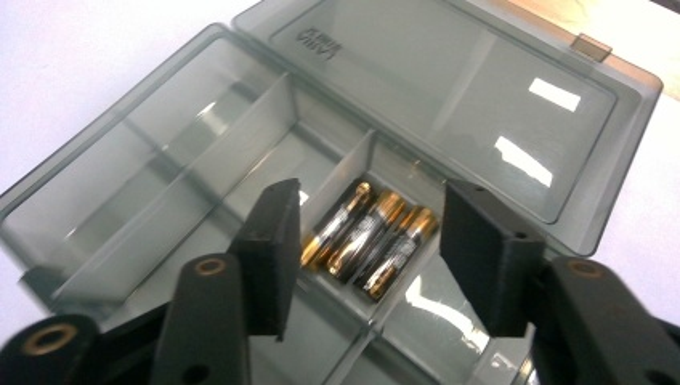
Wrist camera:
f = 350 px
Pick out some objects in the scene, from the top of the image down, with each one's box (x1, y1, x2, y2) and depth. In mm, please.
1. clear plastic organizer box: [0, 0, 661, 383]; 197 mm
2. black and gold battery: [300, 180, 375, 270]; 164 mm
3. black and gold battery: [327, 189, 406, 282]; 156 mm
4. black and gold battery: [354, 207, 438, 302]; 161 mm

